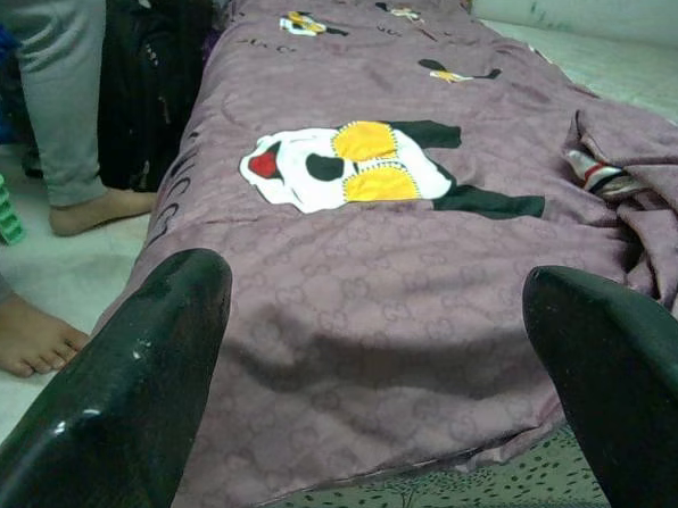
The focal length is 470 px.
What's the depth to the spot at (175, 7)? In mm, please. 1088
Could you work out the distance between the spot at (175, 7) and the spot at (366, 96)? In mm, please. 729
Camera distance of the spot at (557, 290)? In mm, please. 88
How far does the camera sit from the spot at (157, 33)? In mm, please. 1059
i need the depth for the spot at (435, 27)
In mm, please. 1056
